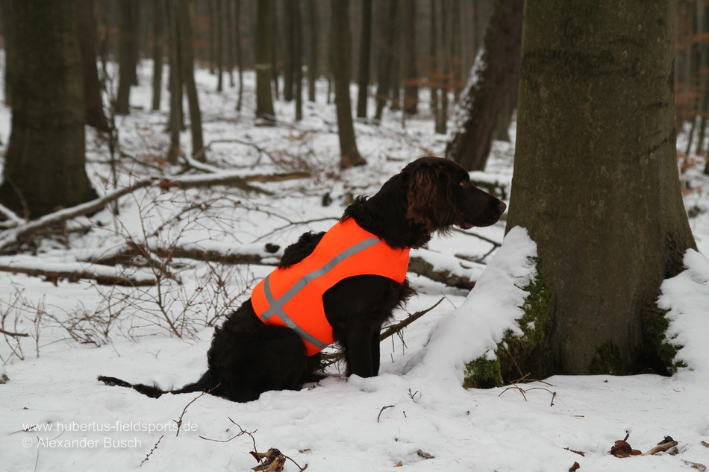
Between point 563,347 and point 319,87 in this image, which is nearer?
point 563,347

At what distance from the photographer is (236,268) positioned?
210 inches

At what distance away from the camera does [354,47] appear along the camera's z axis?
40.8m

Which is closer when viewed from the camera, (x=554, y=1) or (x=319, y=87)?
(x=554, y=1)

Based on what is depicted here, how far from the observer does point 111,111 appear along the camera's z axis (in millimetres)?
7535

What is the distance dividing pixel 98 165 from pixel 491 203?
12.4 m

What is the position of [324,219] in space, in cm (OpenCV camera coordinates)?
(-39, -21, 633)

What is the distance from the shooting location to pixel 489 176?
786 centimetres

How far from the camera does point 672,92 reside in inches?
132

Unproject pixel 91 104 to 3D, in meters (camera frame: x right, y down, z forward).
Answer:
(-7.78, -3.88, 14.34)

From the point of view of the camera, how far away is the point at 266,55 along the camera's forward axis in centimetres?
1941

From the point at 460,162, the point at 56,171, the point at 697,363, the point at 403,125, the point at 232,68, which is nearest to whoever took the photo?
the point at 697,363

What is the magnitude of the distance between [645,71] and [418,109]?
90.2 ft

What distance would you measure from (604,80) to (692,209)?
29.5ft

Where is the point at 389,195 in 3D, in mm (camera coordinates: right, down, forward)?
(235, -272, 3279)

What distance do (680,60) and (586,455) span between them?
29.6 m

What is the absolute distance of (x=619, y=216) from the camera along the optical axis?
318cm

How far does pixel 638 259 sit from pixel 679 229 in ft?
1.47

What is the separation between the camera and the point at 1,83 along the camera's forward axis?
893 inches

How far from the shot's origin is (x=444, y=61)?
67.0ft

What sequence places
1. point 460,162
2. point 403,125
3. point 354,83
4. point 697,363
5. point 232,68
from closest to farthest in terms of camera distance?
point 697,363
point 460,162
point 403,125
point 232,68
point 354,83

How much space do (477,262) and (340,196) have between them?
4860 millimetres
